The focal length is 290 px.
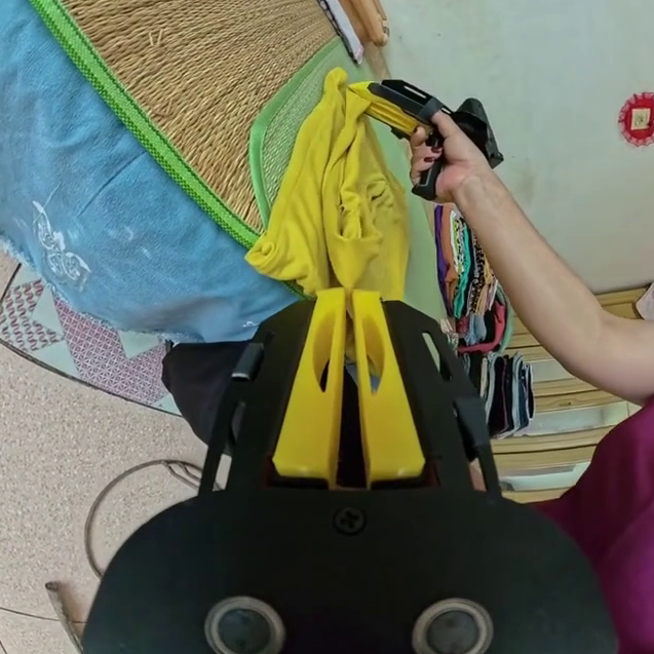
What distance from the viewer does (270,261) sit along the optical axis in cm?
24.4

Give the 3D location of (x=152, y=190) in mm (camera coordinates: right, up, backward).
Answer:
(-144, 107, -195)

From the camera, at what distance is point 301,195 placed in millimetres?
279

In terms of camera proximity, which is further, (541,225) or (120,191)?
(541,225)

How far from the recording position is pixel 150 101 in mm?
160

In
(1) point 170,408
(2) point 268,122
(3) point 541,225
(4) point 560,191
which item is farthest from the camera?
(3) point 541,225

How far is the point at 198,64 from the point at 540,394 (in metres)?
2.998

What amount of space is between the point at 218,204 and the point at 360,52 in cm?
82.8

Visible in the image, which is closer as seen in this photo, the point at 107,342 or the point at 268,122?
the point at 268,122

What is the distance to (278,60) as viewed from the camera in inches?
12.57

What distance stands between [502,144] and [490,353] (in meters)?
1.477

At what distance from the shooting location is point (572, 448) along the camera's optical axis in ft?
5.995

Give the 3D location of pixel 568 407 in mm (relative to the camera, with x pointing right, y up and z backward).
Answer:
(2130, -767, -1979)

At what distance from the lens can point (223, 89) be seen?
0.231 meters

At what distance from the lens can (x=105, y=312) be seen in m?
0.349

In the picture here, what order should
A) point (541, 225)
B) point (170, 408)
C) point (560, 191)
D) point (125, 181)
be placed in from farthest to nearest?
point (541, 225), point (560, 191), point (170, 408), point (125, 181)

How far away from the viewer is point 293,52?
0.356 metres

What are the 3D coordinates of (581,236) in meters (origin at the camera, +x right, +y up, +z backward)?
(1.968, 0.668, -1.624)

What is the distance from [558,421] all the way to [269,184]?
2.892 meters

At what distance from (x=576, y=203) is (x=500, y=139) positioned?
811 mm

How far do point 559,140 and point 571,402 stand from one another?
7.086 feet

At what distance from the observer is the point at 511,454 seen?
213.5cm

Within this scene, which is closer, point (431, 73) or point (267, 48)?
point (267, 48)
